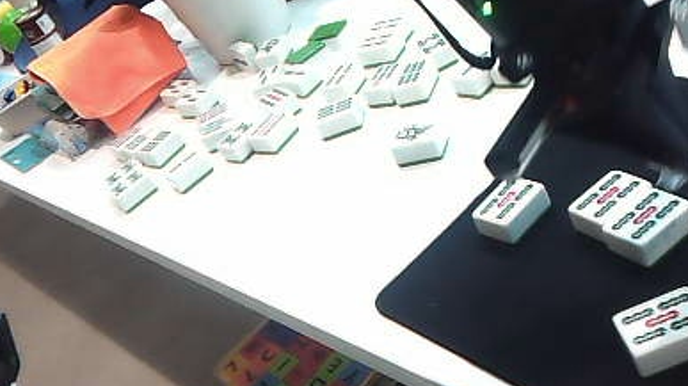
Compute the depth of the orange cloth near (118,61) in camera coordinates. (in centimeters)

100.5

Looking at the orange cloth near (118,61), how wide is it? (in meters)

0.154

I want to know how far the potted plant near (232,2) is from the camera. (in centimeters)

96.3

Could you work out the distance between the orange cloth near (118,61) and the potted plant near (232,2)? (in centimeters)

16.5

